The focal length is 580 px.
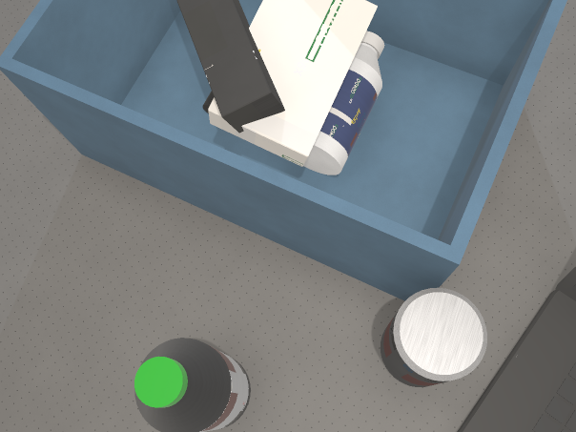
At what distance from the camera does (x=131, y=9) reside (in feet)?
1.878

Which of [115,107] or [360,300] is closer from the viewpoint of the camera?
[115,107]

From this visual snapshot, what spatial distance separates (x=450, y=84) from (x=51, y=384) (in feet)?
1.617

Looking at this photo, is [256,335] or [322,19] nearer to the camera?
[322,19]

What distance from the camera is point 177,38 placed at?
0.648m

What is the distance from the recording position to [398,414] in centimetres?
51.2

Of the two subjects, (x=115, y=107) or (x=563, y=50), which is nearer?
(x=115, y=107)

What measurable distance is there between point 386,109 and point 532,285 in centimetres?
22.4

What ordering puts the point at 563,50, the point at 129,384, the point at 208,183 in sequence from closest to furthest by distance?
the point at 208,183, the point at 129,384, the point at 563,50

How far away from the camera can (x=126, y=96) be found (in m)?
0.629

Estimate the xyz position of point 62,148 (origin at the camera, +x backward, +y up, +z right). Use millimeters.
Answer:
(-618, 72, -240)

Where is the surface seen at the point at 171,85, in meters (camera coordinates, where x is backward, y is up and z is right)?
(-0.630, 0.142, -0.127)

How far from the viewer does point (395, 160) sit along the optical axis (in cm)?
58.5

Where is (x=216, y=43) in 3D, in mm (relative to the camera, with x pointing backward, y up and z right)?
(-471, 140, -58)

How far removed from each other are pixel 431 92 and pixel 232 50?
240 millimetres

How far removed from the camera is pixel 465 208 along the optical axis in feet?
1.285

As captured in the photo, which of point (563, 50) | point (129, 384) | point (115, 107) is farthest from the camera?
point (563, 50)

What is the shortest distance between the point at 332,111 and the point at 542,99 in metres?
0.229

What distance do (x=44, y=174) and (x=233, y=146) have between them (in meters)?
0.202

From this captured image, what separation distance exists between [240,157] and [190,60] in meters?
0.270

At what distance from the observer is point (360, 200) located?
0.574m

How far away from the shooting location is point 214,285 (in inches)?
22.03

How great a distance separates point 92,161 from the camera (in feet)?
2.003
